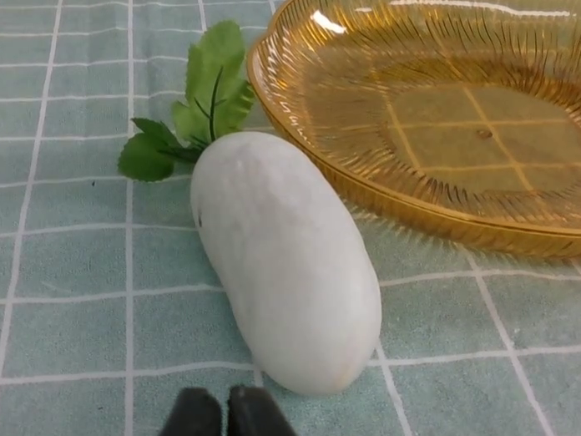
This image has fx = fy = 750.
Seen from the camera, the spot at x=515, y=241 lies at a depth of 308 mm.
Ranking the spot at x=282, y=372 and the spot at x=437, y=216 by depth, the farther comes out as the spot at x=437, y=216.
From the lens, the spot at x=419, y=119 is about 404 mm away.
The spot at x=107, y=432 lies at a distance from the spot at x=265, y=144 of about 123 mm.
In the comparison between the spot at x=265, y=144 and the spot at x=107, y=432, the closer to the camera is the spot at x=107, y=432.
